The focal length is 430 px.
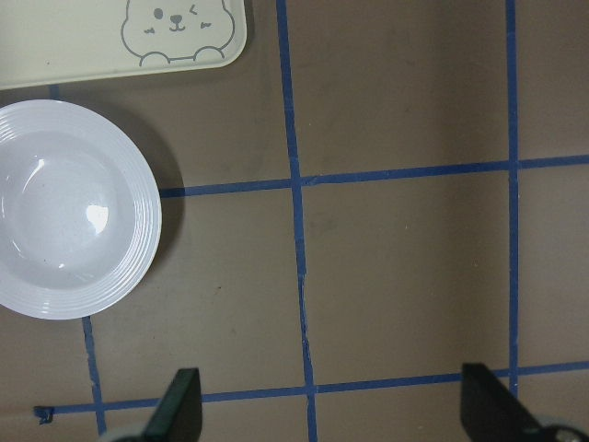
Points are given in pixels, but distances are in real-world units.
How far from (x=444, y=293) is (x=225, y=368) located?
264mm

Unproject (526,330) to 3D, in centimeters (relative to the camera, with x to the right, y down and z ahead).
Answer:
(26.1, 12.9, 48.9)

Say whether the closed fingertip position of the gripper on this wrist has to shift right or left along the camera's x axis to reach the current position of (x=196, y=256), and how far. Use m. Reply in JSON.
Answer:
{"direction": "left", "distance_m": 0.125}

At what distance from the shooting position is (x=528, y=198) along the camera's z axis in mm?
468

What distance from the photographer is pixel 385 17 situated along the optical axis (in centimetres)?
43.9

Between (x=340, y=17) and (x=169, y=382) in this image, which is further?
(x=169, y=382)

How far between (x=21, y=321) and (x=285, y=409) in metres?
0.32

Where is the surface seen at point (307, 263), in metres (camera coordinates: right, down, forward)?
(0.009, 0.051, 0.472)

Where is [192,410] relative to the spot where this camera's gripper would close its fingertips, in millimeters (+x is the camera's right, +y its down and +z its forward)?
(-45, 1, -25)

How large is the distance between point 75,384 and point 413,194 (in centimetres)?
44.0

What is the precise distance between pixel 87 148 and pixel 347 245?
11.49 inches

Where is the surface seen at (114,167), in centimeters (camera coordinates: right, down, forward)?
(-19.3, -5.3, 44.2)

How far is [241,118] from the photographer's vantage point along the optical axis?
0.45 m

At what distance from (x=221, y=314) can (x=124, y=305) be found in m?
0.11

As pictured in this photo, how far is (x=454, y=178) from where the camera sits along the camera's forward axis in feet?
1.52

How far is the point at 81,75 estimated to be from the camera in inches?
17.29

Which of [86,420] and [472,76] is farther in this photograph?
[86,420]

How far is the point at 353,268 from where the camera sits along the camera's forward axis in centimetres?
47.4

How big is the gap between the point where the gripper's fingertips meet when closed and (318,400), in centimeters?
36.8

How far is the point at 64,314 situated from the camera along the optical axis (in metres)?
0.45

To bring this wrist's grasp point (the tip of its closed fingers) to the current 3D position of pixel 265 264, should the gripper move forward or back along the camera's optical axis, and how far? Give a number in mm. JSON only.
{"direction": "forward", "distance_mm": 312}

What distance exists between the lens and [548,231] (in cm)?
47.3

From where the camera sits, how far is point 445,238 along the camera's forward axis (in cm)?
47.2

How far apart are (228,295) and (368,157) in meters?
0.22
